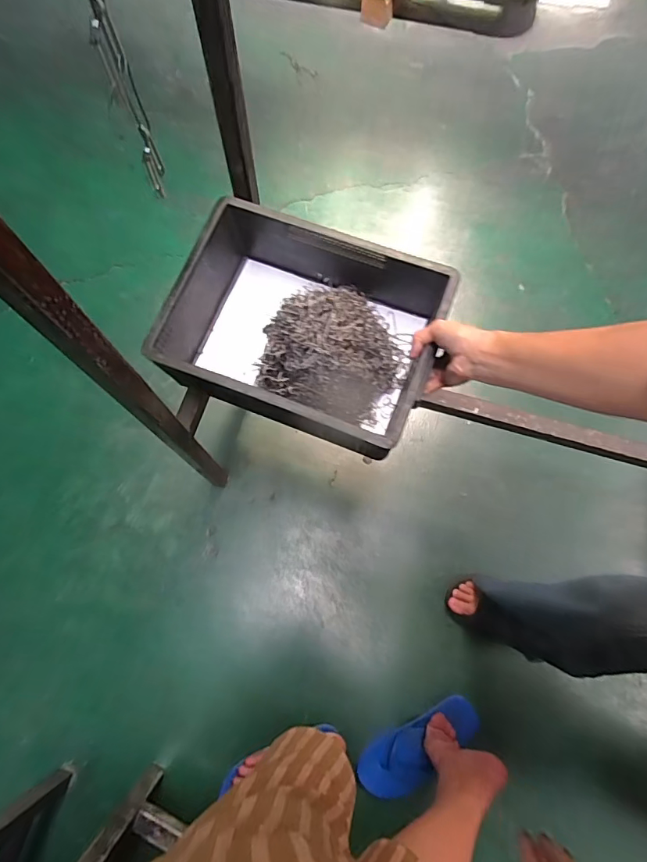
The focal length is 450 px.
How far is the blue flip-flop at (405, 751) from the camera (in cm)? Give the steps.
Edges: (361, 786), (475, 709)
Actual span ≈ 25.4 cm
Span in the image = √((475 − 361)² + (786 − 709)²) = 138 px
Distance = focal length × actual span ÷ span in the image = 450 × 25.4 ÷ 138 = 82.8 cm
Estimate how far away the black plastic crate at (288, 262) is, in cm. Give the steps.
Edges: (177, 277), (429, 374)
Actual span ≈ 36.6 cm
Span in the image = √((429 − 177)² + (374 − 277)²) = 270 px
Distance = focal length × actual span ÷ span in the image = 450 × 36.6 ÷ 270 = 61.0 cm
